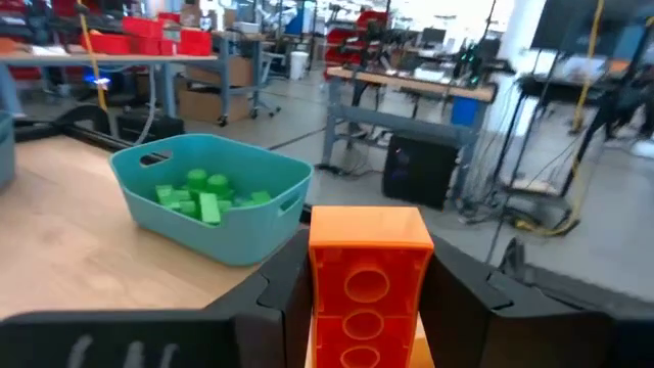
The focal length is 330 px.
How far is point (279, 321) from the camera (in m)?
0.058
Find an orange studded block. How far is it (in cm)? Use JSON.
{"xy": [369, 281], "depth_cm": 8.6}
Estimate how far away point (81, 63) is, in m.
2.143
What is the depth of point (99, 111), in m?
0.649
